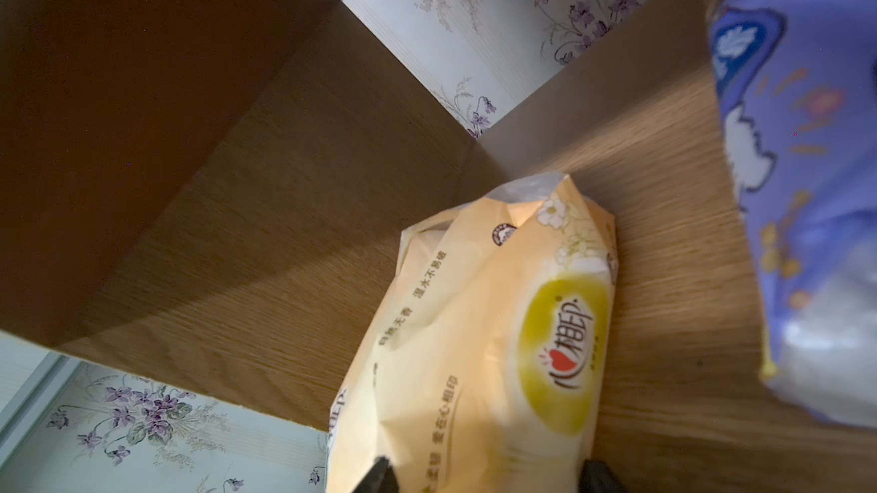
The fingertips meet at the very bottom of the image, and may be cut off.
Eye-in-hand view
<question>Question for the scene: gripper goes 0.79 cm ahead in its facing direction — is the pale orange pack at x=482, y=326 still beyond it?</question>
<answer>yep</answer>
<question>How far is the pale orange pack at x=482, y=326 from the tool's pointing line, up or down, in the wrist camera image in cm?</question>
<answer>In the wrist camera image, the vertical offset of the pale orange pack at x=482, y=326 from the gripper's pointing line is 3.6 cm up.</answer>
